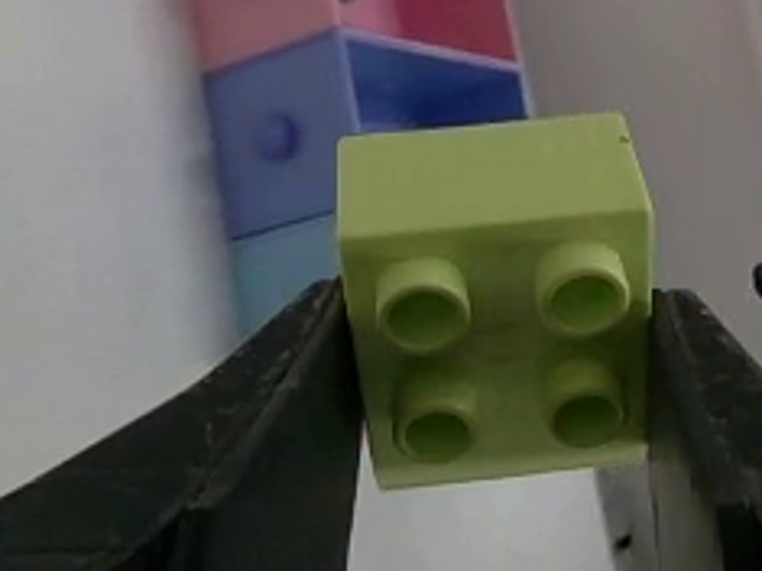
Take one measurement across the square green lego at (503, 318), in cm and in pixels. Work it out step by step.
True size ≈ 4.0 cm
Endpoints: (486, 128), (518, 470)
Apparent size = √((518 − 486)² + (470 − 128)²) = 343 px
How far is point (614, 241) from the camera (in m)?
0.133
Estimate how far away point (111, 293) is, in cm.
48.3
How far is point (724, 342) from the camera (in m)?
0.122
